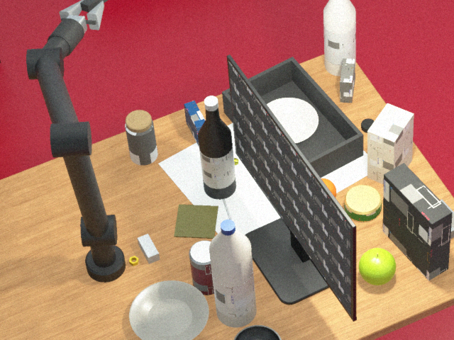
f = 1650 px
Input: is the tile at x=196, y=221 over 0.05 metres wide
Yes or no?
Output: Yes
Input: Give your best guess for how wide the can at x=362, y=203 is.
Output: Roughly 0.08 metres
